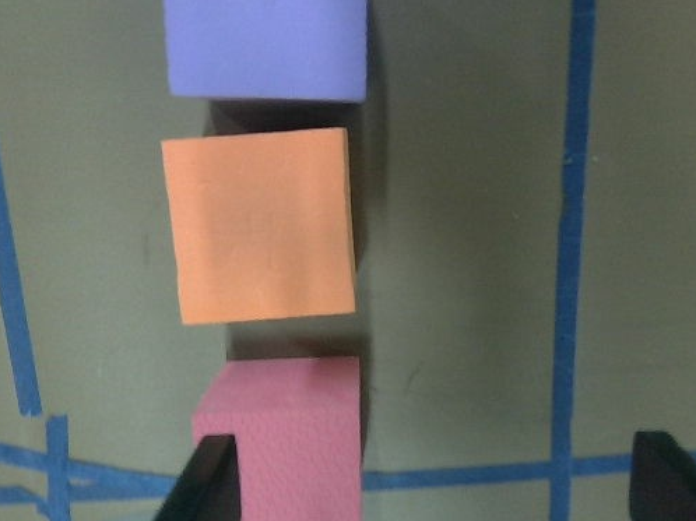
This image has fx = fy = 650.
To be aimed dead at the orange block at (x=259, y=203), I should move in my camera view up.
To center on the purple block at (x=262, y=25), the arm must translate left.
To reach the orange block at (x=259, y=203), the hand has to go left.
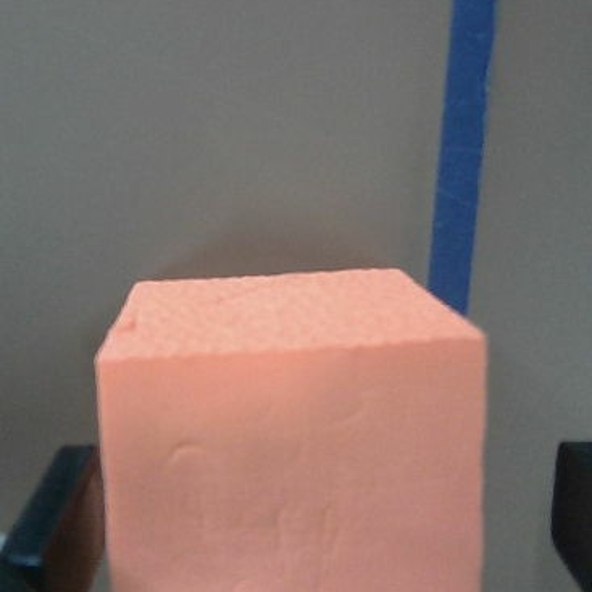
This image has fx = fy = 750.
To be aimed dead at the orange block, I should move in my camera view up.
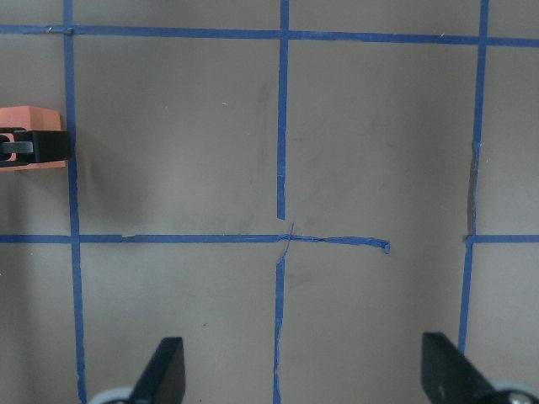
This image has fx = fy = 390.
To be aimed dead at the orange block, I should move in my camera view up.
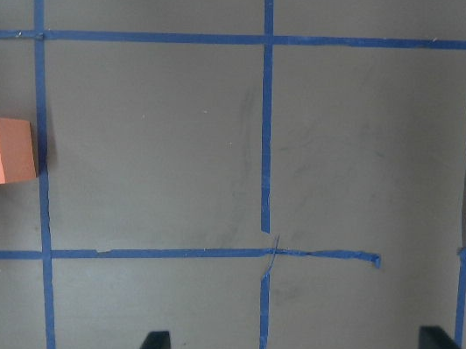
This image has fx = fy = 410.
To be aimed dead at the orange block, I should move in my camera view up.
